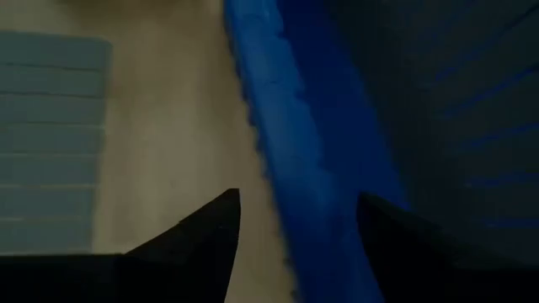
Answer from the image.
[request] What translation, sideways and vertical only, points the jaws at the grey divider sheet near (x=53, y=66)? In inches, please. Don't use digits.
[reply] left by ten inches / up by two inches
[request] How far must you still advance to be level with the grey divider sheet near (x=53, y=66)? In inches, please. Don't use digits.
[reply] eight inches
